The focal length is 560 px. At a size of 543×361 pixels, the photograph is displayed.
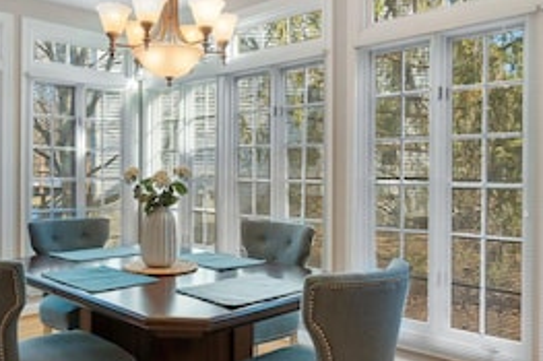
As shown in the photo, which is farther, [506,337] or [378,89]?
[378,89]

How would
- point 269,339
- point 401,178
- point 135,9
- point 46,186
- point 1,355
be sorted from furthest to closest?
point 46,186, point 401,178, point 269,339, point 135,9, point 1,355

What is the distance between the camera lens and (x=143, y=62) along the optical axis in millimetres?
2487

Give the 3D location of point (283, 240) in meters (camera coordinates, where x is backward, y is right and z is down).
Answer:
(-3.21, 0.06, 0.34)

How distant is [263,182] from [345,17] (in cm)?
136

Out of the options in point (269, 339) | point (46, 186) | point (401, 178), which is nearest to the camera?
point (269, 339)

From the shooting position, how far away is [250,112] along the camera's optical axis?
443cm

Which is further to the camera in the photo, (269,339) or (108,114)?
(108,114)

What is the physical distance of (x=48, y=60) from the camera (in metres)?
4.58

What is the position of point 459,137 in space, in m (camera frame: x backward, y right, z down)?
(-3.29, 1.07, -0.25)

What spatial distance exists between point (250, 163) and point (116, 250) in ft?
5.11

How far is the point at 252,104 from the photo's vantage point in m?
4.42

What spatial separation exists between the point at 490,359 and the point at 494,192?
909 mm

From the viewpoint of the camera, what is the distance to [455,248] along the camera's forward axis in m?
3.34

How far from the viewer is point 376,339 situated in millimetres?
1844

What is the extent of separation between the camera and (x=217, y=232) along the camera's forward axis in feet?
14.9

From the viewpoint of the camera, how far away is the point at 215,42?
8.68ft

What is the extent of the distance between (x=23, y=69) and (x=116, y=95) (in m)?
0.90

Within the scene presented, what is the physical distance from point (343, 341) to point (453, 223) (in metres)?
1.80

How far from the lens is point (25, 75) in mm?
4406

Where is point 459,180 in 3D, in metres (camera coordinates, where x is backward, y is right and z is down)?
(-3.30, 1.07, 0.00)

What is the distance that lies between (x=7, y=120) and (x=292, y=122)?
7.51 feet

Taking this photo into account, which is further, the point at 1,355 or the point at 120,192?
the point at 120,192
